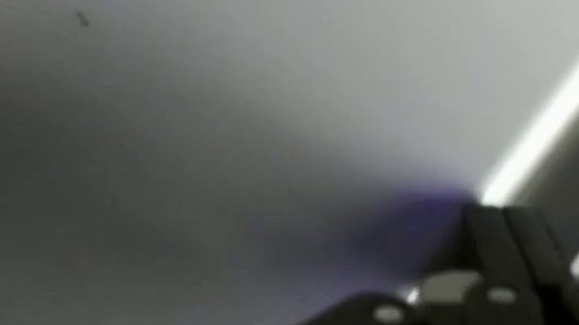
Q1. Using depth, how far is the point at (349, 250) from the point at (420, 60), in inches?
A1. As the crow flies, the point at (349, 250) to the point at (420, 60) is 1.8 inches.

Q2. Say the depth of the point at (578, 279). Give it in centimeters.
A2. The camera is separated from the point at (578, 279) by 13.4 centimeters.

